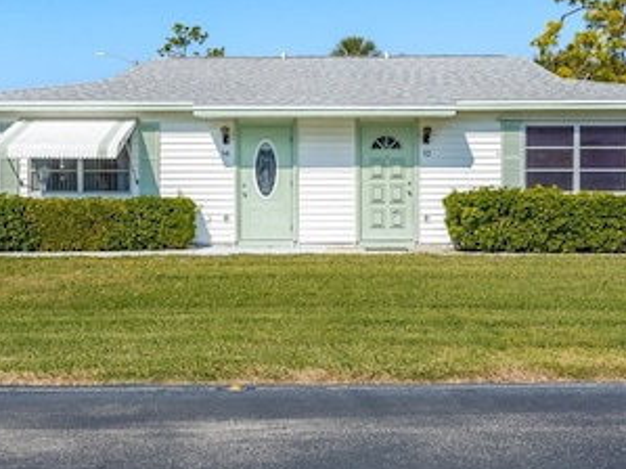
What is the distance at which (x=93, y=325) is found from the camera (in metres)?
8.43

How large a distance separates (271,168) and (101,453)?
10262 millimetres

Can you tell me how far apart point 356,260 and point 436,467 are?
25.9 ft

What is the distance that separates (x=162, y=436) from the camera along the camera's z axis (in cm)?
510

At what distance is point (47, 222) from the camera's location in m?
13.8

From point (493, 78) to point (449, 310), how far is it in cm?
852

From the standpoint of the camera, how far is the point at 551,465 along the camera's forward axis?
4.51m

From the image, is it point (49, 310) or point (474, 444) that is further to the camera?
point (49, 310)

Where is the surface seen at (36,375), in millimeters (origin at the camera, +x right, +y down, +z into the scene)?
(-2211, 1125, 6633)

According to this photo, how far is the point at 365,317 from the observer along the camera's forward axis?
8657 millimetres

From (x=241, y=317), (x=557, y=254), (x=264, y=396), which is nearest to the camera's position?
(x=264, y=396)

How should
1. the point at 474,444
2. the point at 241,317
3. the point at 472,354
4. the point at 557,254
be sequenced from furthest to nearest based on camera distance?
the point at 557,254 > the point at 241,317 > the point at 472,354 > the point at 474,444

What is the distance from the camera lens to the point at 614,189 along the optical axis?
14326 millimetres

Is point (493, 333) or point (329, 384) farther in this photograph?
point (493, 333)

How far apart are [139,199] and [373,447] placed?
9.93 meters

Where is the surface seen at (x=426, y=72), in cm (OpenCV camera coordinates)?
(240, -344, 1701)

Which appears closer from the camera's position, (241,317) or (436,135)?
(241,317)

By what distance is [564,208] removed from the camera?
44.0 feet

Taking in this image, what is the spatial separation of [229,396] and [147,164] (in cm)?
929

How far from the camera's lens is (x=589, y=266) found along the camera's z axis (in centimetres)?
1175

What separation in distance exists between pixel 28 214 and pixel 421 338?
8.52 metres

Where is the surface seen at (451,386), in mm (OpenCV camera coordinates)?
(1061, 1157, 6294)

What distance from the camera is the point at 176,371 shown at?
262 inches
